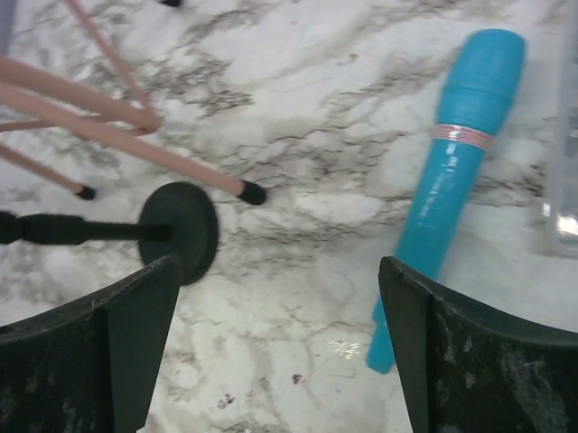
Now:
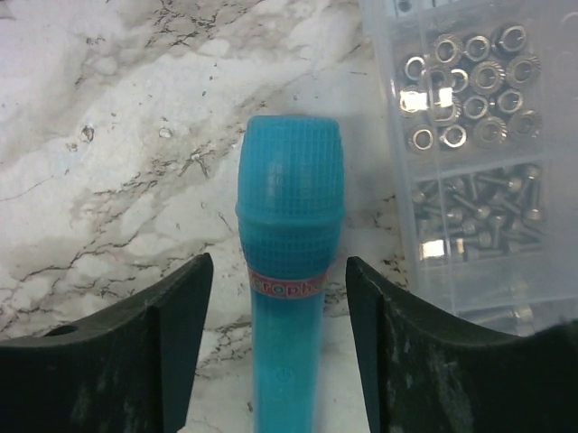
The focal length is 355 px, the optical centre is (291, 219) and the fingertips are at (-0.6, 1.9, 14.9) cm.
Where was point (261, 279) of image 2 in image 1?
[446, 127]
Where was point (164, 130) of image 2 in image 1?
[400, 59]
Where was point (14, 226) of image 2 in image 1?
[282, 108]
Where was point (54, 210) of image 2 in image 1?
[311, 101]
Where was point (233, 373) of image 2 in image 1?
[382, 237]
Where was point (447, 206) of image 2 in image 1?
out of view
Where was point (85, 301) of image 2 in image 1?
[301, 162]
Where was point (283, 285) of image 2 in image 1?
[460, 131]
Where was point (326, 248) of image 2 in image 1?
[497, 114]
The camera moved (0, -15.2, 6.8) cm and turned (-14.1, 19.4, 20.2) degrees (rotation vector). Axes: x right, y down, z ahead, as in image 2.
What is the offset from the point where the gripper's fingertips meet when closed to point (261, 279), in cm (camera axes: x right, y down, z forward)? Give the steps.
Same point in image 1: (446, 127)
Lens distortion: small
Without the rotation = (446, 127) rotated by (14.1, -19.4, -20.2) degrees = (271, 6)
Parallax in y = 6 - 279 = -273 px
Pixels from centre = 6 - 219 = -213 px
Depth = (focal length · move down - pixels from centre · move ahead) / parallax = (355 · (-15.2) - (-213) · 6.8) / (-273) = (-5396 - (-1448.4)) / (-273) = -3947.6 / (-273) = 14.5 cm
Right of the camera = (x - centre x) · depth / focal length = (261 - 291) · 14.5 / 355 = -1.2 cm
Down from the camera = (y - centre y) · depth / focal length = (279 - 219) · 14.5 / 355 = 2.5 cm
Offset = (right, down, depth) - fingertips = (-1.2, 2.5, 14.5) - (-0.6, 1.9, 14.9) = (-0.6, 0.6, -0.4) cm
If I closed now, would that point be between the fingertips? yes
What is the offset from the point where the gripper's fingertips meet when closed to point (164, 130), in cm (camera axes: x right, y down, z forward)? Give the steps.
Same point in image 1: (400, 59)
Lens distortion: small
Without the rotation = (400, 59) rotated by (14.1, -19.4, -20.2) degrees = (199, -68)
Parallax in y = -68 - 130 = -198 px
Pixels from centre = -68 - 219 = -287 px
Depth = (focal length · move down - pixels from centre · move ahead) / parallax = (355 · (-15.2) - (-287) · 6.8) / (-198) = (-5396 - (-1951.6)) / (-198) = -3444.4 / (-198) = 17.4 cm
Right of the camera = (x - centre x) · depth / focal length = (164 - 291) · 17.4 / 355 = -6.2 cm
Down from the camera = (y - centre y) · depth / focal length = (130 - 219) · 17.4 / 355 = -4.4 cm
Offset = (right, down, depth) - fingertips = (-6.2, -4.4, 17.4) - (-0.6, 1.9, 14.9) = (-5.6, -6.3, 2.5) cm
If I closed now, would that point be between the fingertips? no
